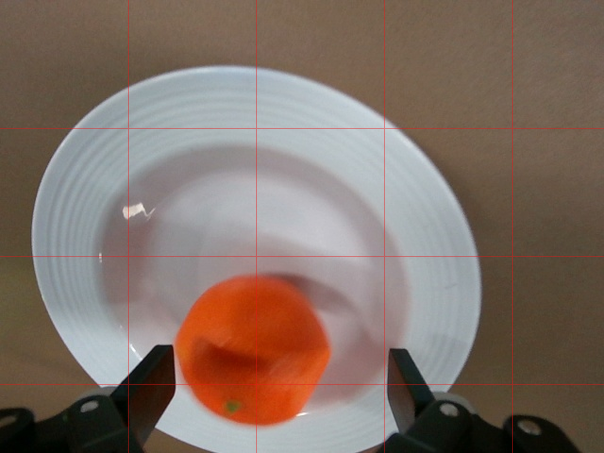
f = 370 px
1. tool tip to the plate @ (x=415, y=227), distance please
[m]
0.086 m
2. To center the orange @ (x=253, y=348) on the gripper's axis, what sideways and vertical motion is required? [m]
0.011 m left and 0.015 m up
